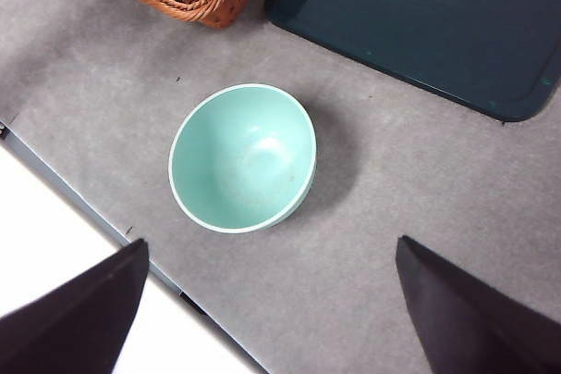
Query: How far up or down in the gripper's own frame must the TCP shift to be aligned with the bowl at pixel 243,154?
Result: Down: 6.7 cm
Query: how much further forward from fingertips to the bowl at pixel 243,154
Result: 24.6 cm
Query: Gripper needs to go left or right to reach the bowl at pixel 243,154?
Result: Left
